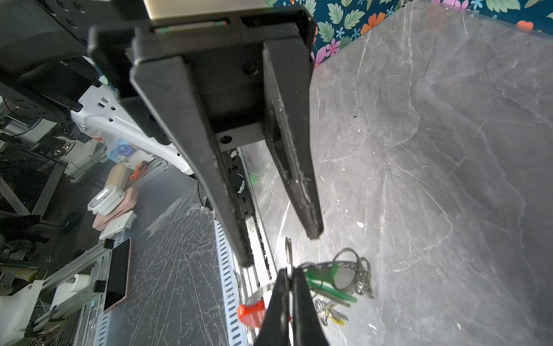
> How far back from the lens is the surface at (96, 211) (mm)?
616mm.
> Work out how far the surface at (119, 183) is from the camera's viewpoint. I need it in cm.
72.7cm.
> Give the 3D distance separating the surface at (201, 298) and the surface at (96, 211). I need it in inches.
19.1in.
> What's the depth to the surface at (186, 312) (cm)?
42.4cm.
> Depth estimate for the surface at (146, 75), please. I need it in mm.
70mm.
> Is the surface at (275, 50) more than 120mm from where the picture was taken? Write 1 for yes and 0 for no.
0
